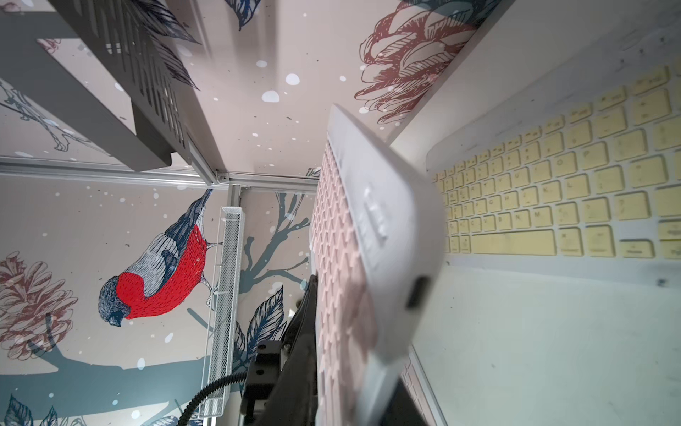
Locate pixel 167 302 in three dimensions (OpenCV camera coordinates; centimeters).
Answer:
(-46.1, 23.2, 64.2)

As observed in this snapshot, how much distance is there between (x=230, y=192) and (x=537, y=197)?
701 mm

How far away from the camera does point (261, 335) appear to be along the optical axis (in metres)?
0.678

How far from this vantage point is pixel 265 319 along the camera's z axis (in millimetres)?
689

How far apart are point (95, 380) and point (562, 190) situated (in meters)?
0.939

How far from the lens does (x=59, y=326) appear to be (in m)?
0.580

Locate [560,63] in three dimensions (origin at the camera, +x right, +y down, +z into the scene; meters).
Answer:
(0.172, -0.106, 0.185)

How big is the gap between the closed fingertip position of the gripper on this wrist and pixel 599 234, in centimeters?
18.1

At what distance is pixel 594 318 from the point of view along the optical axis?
0.161 metres

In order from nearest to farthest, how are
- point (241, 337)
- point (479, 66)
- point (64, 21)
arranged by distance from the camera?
1. point (64, 21)
2. point (479, 66)
3. point (241, 337)

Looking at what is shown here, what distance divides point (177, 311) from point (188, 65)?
0.573 metres

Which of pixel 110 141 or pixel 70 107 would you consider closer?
pixel 70 107

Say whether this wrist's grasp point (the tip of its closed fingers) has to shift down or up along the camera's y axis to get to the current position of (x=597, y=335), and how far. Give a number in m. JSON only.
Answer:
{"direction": "down", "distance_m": 0.027}

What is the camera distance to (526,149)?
0.203m

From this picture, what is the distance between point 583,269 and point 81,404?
0.952 meters

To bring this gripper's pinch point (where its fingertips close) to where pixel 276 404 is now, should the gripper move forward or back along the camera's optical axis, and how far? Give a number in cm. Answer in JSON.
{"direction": "back", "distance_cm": 3.2}

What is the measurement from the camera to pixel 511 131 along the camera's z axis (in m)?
0.218

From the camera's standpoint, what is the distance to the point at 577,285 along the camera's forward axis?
0.171 meters

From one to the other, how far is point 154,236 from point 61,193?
248 millimetres

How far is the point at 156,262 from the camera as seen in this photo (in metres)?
0.654

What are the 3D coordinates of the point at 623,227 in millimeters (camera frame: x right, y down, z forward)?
(172, 10, 144)

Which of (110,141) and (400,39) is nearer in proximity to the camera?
(110,141)

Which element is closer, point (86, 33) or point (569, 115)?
point (86, 33)

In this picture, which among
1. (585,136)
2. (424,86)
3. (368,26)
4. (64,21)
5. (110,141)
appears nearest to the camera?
(64,21)

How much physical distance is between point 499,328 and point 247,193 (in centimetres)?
69.7

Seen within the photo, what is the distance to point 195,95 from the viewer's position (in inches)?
16.87

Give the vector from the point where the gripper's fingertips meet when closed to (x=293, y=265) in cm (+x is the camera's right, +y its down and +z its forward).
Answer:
(-14.1, 10.7, 64.1)
